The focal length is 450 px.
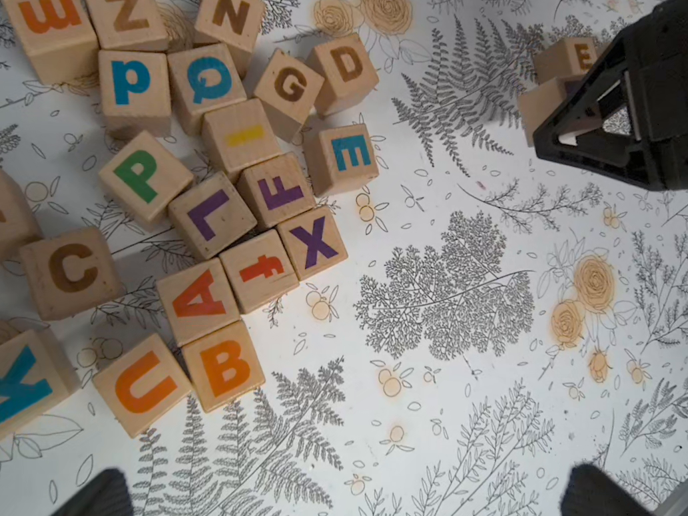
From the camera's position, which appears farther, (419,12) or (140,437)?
(419,12)

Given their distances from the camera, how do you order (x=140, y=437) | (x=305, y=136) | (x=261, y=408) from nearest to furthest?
(x=140, y=437)
(x=261, y=408)
(x=305, y=136)

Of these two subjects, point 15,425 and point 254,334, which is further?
point 254,334

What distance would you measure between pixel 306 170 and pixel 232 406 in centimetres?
12.8

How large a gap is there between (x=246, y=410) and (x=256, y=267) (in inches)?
2.87

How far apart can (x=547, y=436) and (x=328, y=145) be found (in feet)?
0.755

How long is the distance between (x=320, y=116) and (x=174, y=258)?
116 mm

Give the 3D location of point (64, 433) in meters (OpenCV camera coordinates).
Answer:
(-0.125, 0.073, 0.206)

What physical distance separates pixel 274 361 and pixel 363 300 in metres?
0.061

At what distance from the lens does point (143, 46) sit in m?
0.211

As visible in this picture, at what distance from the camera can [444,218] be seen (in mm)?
295

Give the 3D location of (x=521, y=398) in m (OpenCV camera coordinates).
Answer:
(0.117, 0.086, 0.301)

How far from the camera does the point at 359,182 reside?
9.82 inches

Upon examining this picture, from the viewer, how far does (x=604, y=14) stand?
0.381m

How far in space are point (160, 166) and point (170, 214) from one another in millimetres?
22

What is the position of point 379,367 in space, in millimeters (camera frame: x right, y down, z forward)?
(21, 60, 267)

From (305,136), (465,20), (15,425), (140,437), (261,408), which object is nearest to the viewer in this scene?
(15,425)

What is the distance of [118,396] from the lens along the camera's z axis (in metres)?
0.189

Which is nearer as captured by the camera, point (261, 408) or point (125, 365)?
point (125, 365)

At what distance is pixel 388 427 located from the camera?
0.867 ft

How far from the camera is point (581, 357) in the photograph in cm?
32.5

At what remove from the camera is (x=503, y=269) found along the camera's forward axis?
0.308m

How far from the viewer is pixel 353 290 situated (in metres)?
0.266
